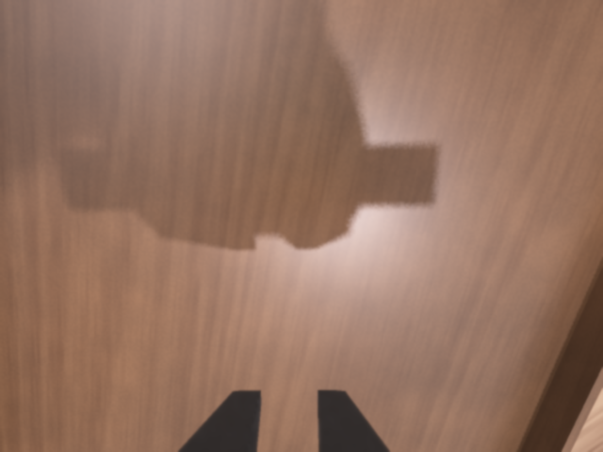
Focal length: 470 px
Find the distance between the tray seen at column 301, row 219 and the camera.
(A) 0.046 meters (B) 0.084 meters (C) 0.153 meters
(C) 0.153 meters
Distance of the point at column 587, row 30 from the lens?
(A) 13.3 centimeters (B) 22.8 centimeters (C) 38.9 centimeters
(A) 13.3 centimeters
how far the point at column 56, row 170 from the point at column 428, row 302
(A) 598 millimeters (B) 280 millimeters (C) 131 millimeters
(C) 131 millimeters
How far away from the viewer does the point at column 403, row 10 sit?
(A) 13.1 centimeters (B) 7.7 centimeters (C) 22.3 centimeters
(A) 13.1 centimeters
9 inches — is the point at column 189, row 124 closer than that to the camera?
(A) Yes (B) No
(A) Yes
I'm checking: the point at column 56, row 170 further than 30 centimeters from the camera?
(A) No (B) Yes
(A) No
